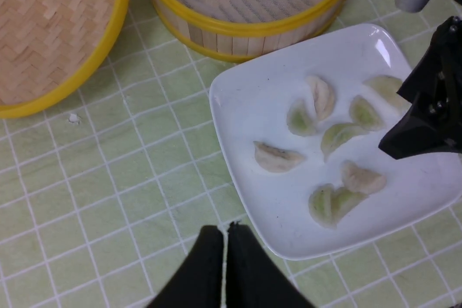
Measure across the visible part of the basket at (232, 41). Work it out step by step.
Physical span ≈ 19.3 cm
Edges: (167, 28), (326, 28)
Apparent span = 326 − 167 = 159 px
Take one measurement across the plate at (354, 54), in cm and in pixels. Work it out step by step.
Physical span ≈ 23.7 cm
Edges: (296, 44), (373, 238)
Apparent span = √((373 − 296)² + (238 − 44)²) = 209 px
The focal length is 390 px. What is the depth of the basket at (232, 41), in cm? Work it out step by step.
Depth = focal length × physical span ÷ apparent span = 390 × 19.3 ÷ 159 = 47.3 cm
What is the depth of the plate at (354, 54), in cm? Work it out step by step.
Depth = focal length × physical span ÷ apparent span = 390 × 23.7 ÷ 209 = 44.2 cm
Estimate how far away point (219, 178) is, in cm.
44.6
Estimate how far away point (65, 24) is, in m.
0.473
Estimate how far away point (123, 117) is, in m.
0.470
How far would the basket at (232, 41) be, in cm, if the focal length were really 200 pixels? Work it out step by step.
Depth = focal length × physical span ÷ apparent span = 200 × 19.3 ÷ 159 = 24.3 cm
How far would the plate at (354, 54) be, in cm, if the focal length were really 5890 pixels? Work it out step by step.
Depth = focal length × physical span ÷ apparent span = 5890 × 23.7 ÷ 209 = 667.9 cm
